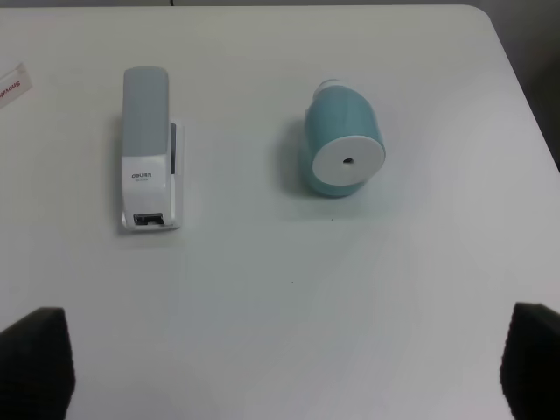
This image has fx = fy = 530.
Seen from the camera, pixel x=527, y=38 lies at a depth of 84 centimetres.
In this image, the depth of pixel x=101, y=128 is roughly 52 centimetres.
The z-distance from the camera to the sharpener at x=341, y=149 is 41 centimetres.
The camera's distance to the stapler at x=150, y=149 comes out to 43 centimetres.
The depth of pixel x=551, y=164 is 50 centimetres.
